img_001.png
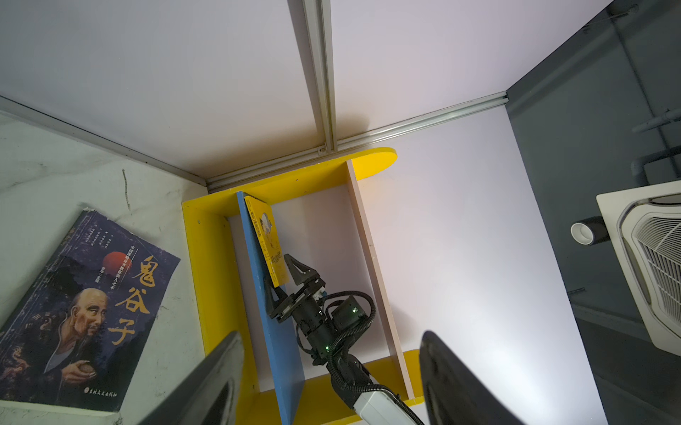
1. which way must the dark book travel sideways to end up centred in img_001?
right
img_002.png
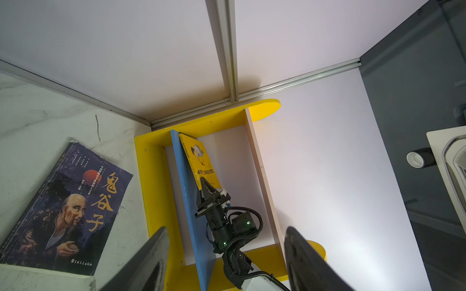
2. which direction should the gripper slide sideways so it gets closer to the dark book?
left
